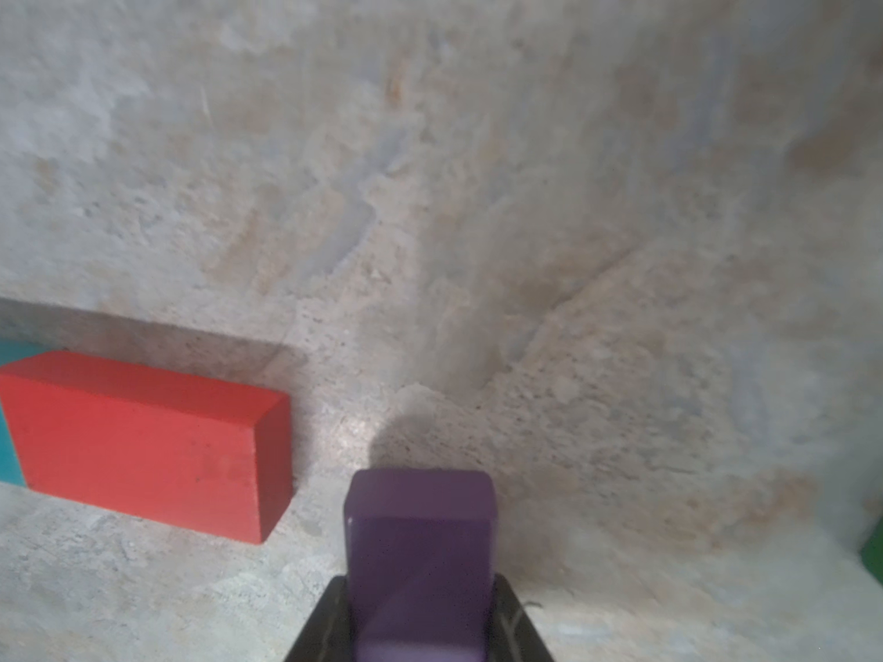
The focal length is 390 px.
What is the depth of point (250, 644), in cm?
12.6
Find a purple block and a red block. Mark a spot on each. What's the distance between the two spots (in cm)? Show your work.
Purple block: at (418, 516), depth ≈ 7.6 cm
Red block: at (163, 445), depth ≈ 8.1 cm
Offset in the image plane ≈ 5.4 cm
Depth offset = 8.1 - 7.6 = 0.5 cm
Total distance = √(offset in the image plane² + depth offset²) = √(5.4² + 0.5²) = 5.4 cm
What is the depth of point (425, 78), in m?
0.07
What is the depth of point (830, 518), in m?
0.08
